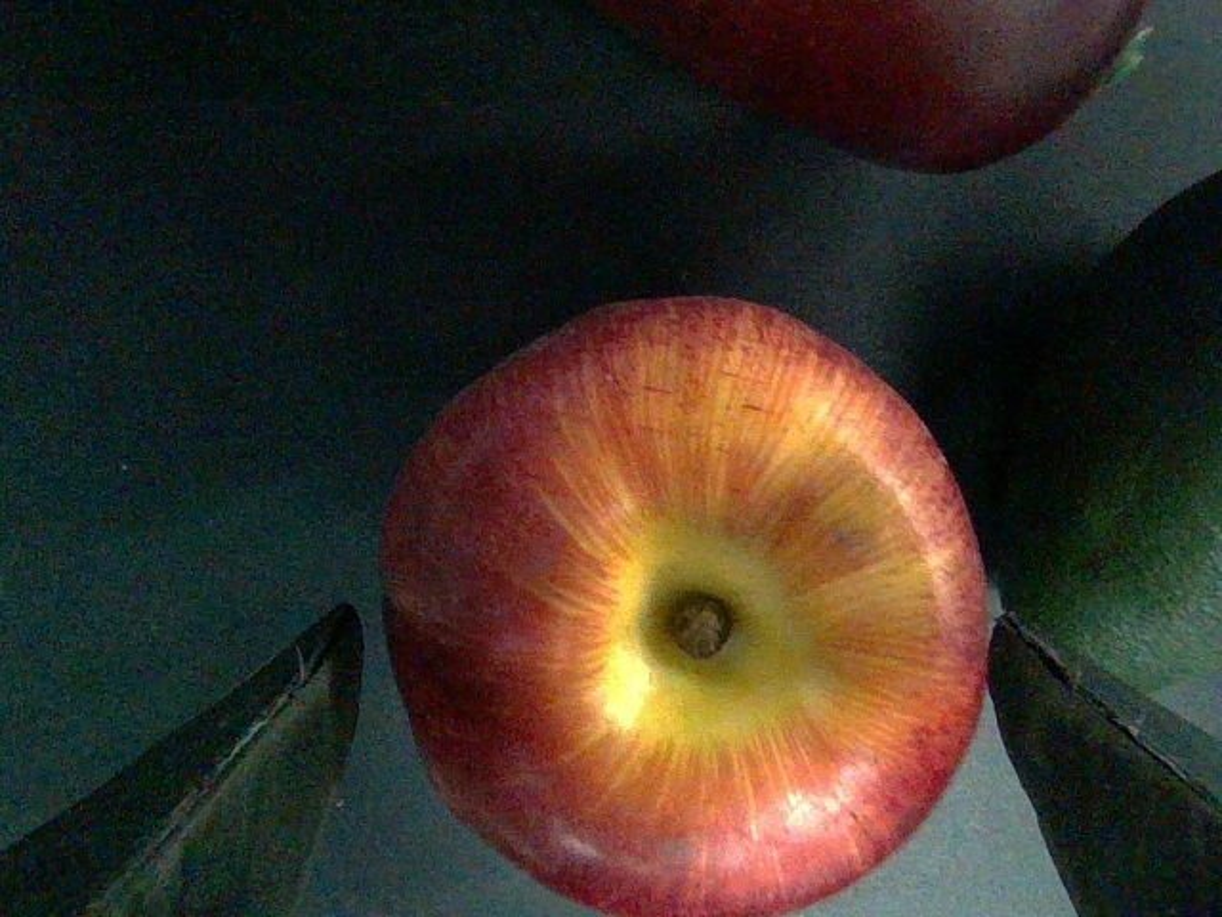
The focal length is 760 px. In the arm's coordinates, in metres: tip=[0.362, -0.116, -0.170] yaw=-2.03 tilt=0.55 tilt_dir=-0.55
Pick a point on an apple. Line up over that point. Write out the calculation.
Apple: pixel (573, 478)
Going straight down, the gripper lands at: (671, 638)
Gap right in the picture ≈ -0.014 m
Gap up in the picture ≈ 0.021 m
Picture right, in the arm's axes = (cos(yaw), sin(yaw)) = (cos(-2.03), sin(-2.03)) = (-0.443, -0.896)
Picture up, in the arm's axes = (-sin(yaw), cos(yaw)) = (0.896, -0.443)
Move = gap right * picture right + gap up * picture up = -0.014 * (-0.443, -0.896) + 0.021 * (0.896, -0.443) = (0.025, 0.003) m
Goal = tip + move = (0.362, -0.116) + (0.025, 0.003) = (0.387, -0.113) m
Length of the move = sqrt(0.025^2 + 0.003^2) = 0.025 m
Lined up to begin with (within 0.02 m)? 0.025 >= 0.02, so no
